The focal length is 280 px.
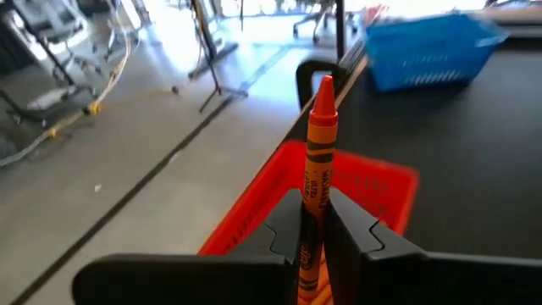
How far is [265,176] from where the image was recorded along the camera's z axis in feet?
0.75

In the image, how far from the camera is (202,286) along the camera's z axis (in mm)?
35

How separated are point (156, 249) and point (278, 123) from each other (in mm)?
1039

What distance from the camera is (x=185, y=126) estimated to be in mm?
2010

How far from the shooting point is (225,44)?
309.1cm

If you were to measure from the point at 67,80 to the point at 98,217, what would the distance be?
6.985 ft

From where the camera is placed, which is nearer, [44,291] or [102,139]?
[44,291]

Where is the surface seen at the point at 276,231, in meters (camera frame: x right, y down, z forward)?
(0.001, 0.019, 0.069)

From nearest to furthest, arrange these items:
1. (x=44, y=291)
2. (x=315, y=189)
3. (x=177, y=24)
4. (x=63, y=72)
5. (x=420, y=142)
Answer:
(x=315, y=189) < (x=420, y=142) < (x=44, y=291) < (x=63, y=72) < (x=177, y=24)

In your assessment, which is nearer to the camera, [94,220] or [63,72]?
[94,220]

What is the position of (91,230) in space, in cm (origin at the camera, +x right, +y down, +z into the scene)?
(-97.2, 40.4, 144.6)

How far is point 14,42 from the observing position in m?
3.11

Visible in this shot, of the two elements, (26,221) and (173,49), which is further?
(173,49)

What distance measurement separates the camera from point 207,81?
8.159 feet

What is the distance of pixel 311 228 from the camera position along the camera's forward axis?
0.294 feet

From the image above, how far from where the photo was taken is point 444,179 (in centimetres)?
26.2

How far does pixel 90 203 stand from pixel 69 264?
1.288ft

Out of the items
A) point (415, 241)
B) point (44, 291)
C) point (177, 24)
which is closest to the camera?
point (415, 241)

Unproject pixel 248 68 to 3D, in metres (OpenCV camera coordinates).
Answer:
(-0.231, -0.806, 2.540)

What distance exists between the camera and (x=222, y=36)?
129.02 inches

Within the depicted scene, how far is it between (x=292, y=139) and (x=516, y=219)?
220 mm

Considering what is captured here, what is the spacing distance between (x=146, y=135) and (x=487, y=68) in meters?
2.07

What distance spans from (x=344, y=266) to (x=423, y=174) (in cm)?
24.5
